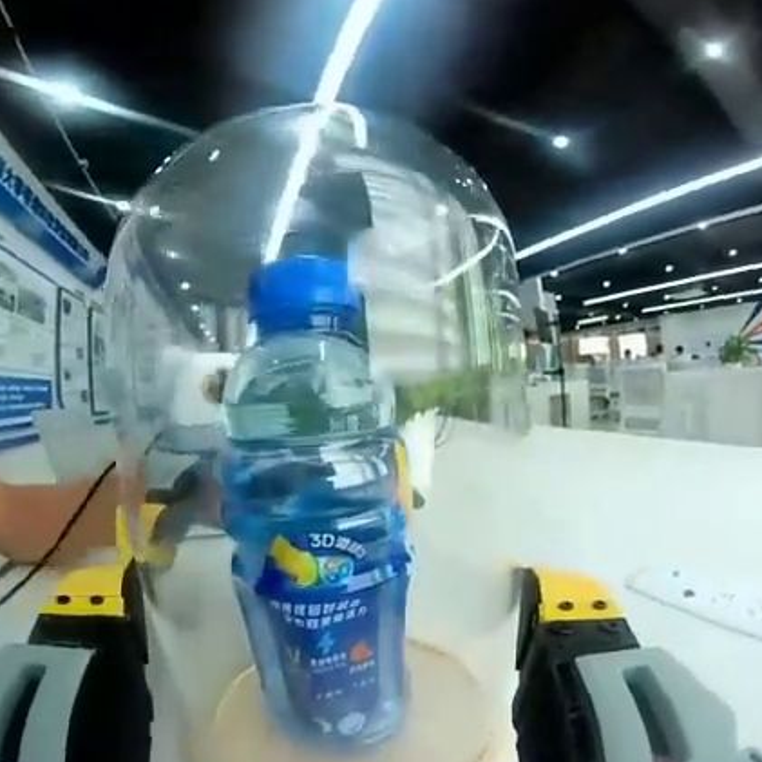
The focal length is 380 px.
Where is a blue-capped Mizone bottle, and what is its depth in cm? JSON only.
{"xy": [292, 438], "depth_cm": 11.1}
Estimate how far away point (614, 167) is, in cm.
225.5
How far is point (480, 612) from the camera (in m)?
0.241
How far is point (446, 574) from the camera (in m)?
0.314
